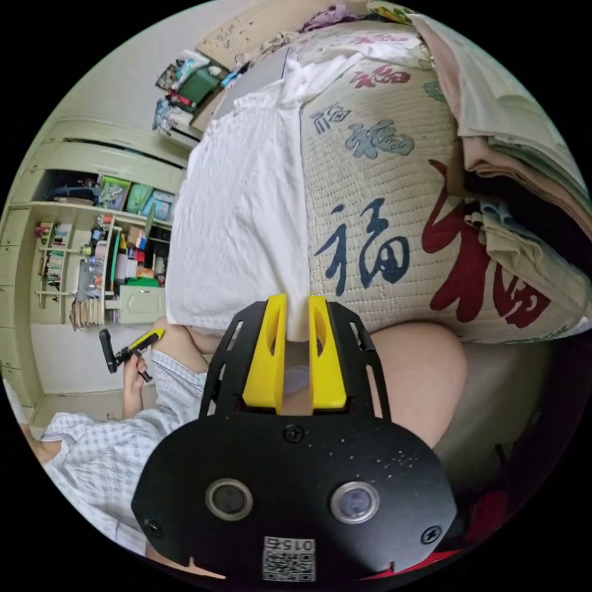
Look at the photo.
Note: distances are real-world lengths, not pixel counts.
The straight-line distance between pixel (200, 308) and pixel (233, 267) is 13.9 cm.
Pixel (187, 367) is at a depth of 43.3 cm.
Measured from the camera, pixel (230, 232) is 27.6 cm away.
